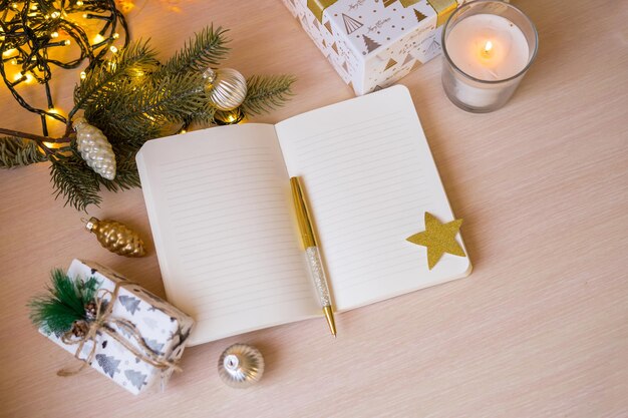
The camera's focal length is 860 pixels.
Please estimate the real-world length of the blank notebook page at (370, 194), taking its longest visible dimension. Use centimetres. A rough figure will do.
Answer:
Approximately 18 cm.
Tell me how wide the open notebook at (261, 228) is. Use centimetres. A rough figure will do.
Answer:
I'd put it at 26 cm.
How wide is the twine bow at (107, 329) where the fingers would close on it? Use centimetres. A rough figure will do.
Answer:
Something like 10 cm.
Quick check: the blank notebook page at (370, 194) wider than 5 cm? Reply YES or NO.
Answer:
YES
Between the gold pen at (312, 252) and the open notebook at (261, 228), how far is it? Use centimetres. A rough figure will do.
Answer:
Roughly 5 cm in a straight line.
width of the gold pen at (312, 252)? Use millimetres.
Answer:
Maybe 10 mm.
